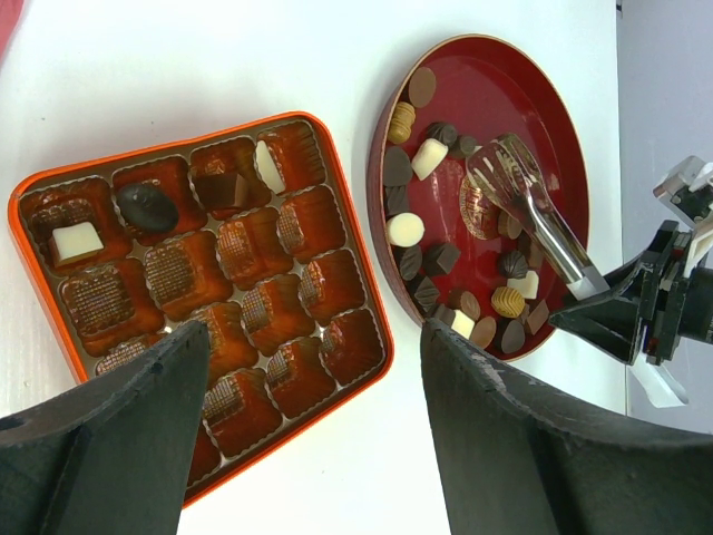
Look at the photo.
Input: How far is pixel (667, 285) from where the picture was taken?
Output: It's about 36.3 centimeters away.
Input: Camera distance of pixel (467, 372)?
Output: Its depth is about 10.3 centimeters.
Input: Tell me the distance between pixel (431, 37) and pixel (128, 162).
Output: Somewhere around 31.7 centimeters.
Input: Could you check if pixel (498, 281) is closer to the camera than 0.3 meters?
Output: no
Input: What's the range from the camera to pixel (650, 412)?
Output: The depth is 69.7 centimeters.
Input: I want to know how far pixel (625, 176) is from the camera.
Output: Maybe 67.9 centimeters.
